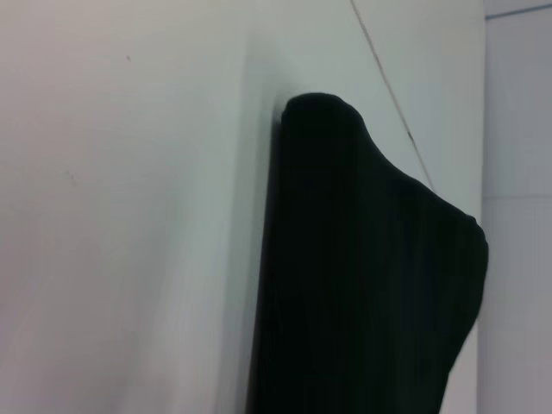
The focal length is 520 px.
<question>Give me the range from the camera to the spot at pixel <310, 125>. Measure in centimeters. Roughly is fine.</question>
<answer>25 centimeters</answer>
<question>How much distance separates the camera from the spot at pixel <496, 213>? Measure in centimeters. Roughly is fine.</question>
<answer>89 centimeters</answer>
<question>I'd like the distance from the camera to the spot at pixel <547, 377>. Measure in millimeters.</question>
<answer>766 millimeters</answer>
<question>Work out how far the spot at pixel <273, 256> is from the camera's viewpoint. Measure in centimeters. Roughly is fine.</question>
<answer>24 centimeters</answer>
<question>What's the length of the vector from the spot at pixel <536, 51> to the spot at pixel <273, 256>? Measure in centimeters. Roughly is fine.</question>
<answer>91 centimeters</answer>
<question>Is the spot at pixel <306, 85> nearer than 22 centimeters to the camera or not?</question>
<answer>no</answer>
